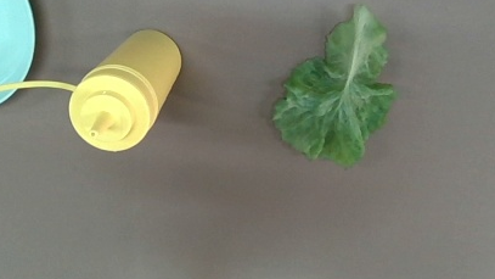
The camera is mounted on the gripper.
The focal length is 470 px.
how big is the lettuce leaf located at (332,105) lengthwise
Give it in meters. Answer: about 0.155 m
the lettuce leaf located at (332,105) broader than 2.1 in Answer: yes
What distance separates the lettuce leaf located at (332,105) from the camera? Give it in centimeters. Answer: about 49.2 cm
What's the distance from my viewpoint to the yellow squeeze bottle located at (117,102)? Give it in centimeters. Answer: about 33.7 cm
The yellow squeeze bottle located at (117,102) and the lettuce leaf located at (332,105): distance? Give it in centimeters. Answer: about 24.1 cm
